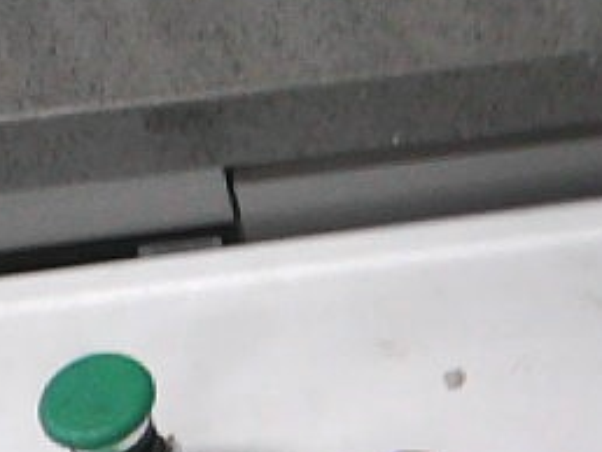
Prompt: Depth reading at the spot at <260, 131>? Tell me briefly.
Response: About 18.7 inches.

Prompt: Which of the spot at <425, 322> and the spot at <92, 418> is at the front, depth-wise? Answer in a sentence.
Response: The spot at <92, 418> is nearer.

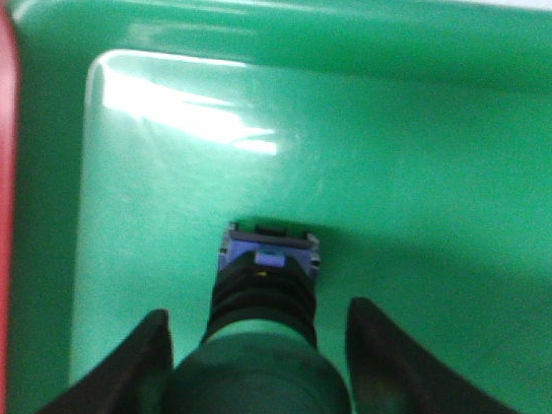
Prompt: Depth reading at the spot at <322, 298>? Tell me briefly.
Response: About 7.0 inches.

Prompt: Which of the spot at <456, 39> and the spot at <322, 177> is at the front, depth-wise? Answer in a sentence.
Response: The spot at <456, 39> is nearer.

